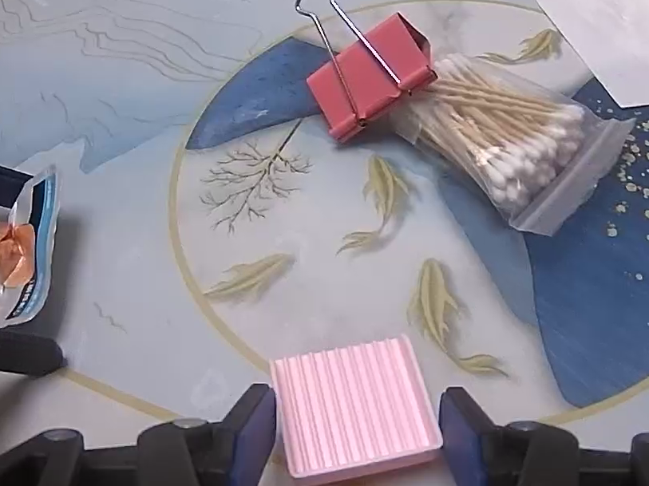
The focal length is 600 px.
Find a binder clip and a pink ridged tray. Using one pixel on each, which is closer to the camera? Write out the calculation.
Binder clip: pixel (370, 79), depth ≈ 23.7 cm
Pink ridged tray: pixel (354, 406), depth ≈ 15.6 cm
Comparison: 15.6 < 23.7
Closer to the camera: pink ridged tray
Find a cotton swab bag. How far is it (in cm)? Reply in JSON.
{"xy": [513, 139], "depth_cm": 22.0}
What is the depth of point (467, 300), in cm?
20.6
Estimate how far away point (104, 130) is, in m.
0.279
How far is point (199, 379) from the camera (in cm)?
19.6
